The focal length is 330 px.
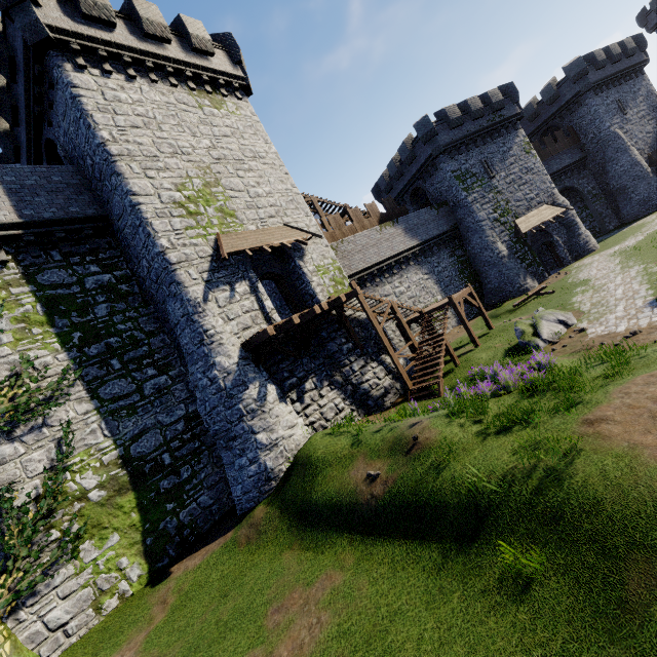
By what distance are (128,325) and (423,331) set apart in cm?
1471

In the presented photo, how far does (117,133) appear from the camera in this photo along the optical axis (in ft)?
44.4

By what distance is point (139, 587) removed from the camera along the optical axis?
1123 centimetres

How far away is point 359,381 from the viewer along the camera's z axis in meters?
16.6

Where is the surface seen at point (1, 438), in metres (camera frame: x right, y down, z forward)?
(-10.40, 3.51, 10.45)

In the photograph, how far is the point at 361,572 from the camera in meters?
7.37

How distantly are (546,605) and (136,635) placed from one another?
1083cm

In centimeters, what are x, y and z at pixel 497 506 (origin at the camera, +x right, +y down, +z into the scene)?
(320, 337, 622)

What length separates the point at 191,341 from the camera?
12.9m

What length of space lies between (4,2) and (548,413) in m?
22.9

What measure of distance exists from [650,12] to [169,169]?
71.6 meters

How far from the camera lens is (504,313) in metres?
23.7

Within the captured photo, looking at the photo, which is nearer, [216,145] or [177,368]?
[177,368]

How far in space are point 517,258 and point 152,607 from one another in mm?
32059

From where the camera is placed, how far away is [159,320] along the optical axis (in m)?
14.9

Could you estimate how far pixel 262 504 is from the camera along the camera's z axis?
1174cm

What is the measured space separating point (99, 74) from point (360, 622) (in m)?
20.9

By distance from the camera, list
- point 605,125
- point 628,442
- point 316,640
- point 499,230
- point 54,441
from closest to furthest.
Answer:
point 628,442 < point 316,640 < point 54,441 < point 499,230 < point 605,125

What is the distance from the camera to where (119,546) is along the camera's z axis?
11.3 metres

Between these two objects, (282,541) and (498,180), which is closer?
(282,541)

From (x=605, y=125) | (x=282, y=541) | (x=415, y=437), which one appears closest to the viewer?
(x=415, y=437)

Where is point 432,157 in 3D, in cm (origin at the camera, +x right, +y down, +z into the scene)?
(900, -1476, 2838)

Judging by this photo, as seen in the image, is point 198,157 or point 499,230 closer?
point 198,157
